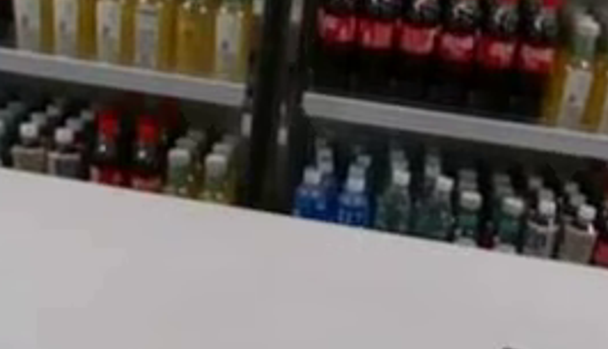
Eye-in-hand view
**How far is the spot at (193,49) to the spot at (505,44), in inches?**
about 21.9 in

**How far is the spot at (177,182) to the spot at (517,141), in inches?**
about 25.0 in

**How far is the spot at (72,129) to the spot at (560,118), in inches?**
about 36.4 in

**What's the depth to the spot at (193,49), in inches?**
about 55.0 in

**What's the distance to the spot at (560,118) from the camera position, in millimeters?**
about 1357 mm

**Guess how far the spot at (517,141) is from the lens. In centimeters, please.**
about 134.9 cm

